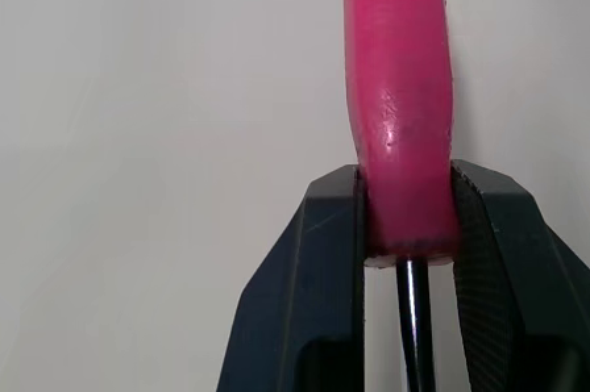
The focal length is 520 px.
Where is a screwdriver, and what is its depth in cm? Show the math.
Position in the image: (399, 84)
Edges: (358, 160), (449, 156)
Apparent size = sqrt((449 - 358)**2 + (160 - 156)**2) = 91 px
Real size ~ 1.6 cm
Depth = focal length * real size / apparent size = 520 * 1.6 / 91 = 9.1 cm
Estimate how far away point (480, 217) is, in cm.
7.6
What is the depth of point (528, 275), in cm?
6.4
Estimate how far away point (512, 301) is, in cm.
6.1
